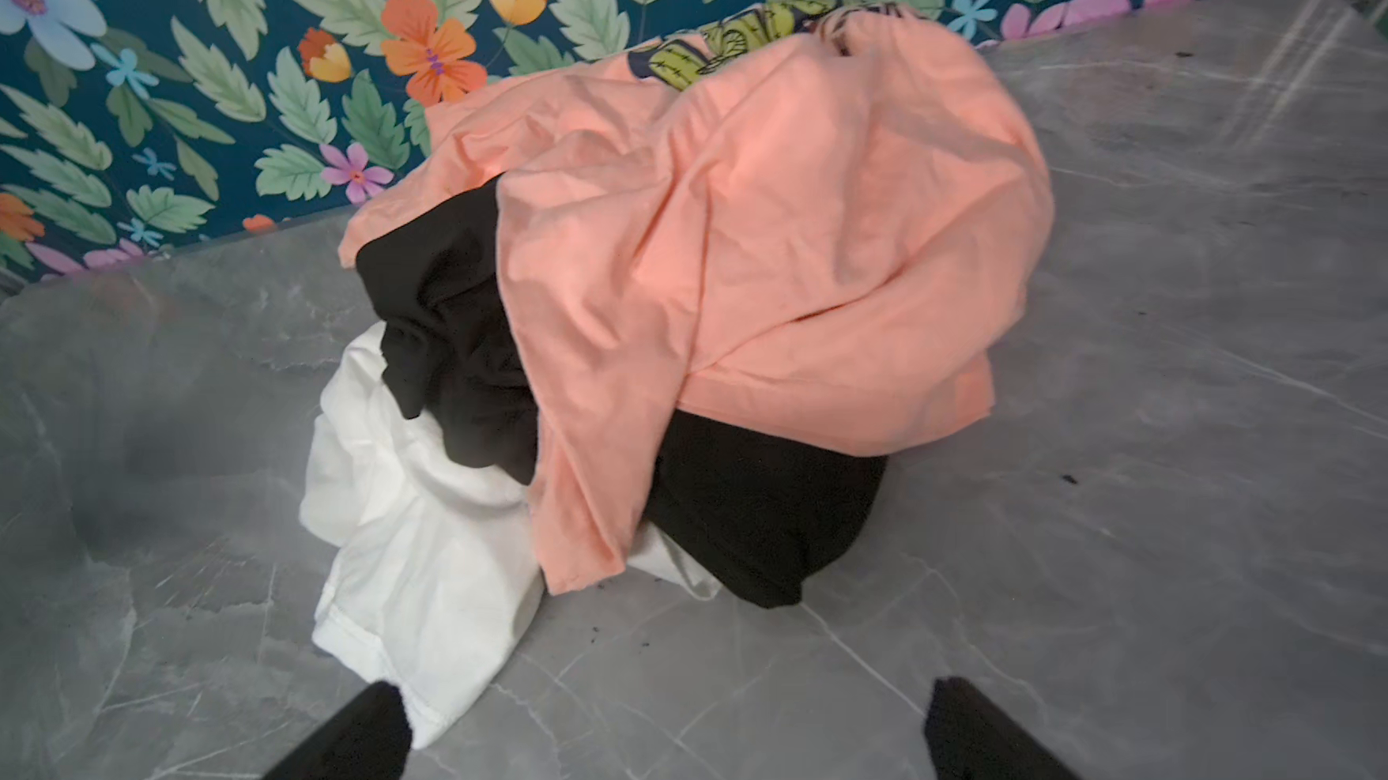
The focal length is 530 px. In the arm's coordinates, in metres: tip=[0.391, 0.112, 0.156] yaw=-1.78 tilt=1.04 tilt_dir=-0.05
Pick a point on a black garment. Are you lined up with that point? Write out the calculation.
Black garment: at (763, 504)
Spot straight below the gripper: (751, 730)
Error right in the image ~ 0.018 m
Error up in the image ~ 0.067 m
Image right, in the arm's axes = (cos(yaw), sin(yaw)) = (cos(-1.78), sin(-1.78)) = (-0.208, -0.978)
Image up, in the arm's axes = (-sin(yaw), cos(yaw)) = (0.978, -0.208)
Move = error right * image right + error up * image up = 0.018 * (-0.208, -0.978) + 0.067 * (0.978, -0.208) = (0.062, -0.032) m
Goal = tip + move = (0.391, 0.112) + (0.062, -0.032) = (0.453, 0.080) m
Distance to move = sqrt(0.062**2 + (-0.032)**2) = 0.070 m
Lined up (within 0.02 m)? 0.070 >= 0.02, so no
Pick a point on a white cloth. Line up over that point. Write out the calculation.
White cloth: at (431, 589)
Spot straight below the gripper: (751, 730)
Error right in the image ~ -0.136 m
Error up in the image ~ 0.054 m
Image right, in the arm's axes = (cos(yaw), sin(yaw)) = (cos(-1.78), sin(-1.78)) = (-0.208, -0.978)
Image up, in the arm's axes = (-sin(yaw), cos(yaw)) = (0.978, -0.208)
Move = error right * image right + error up * image up = -0.136 * (-0.208, -0.978) + 0.054 * (0.978, -0.208) = (0.081, 0.122) m
Goal = tip + move = (0.391, 0.112) + (0.081, 0.122) = (0.472, 0.234) m
Distance to move = sqrt(0.081**2 + 0.122**2) = 0.146 m
Lined up before moving (within 0.02 m)? 0.146 >= 0.02, so no
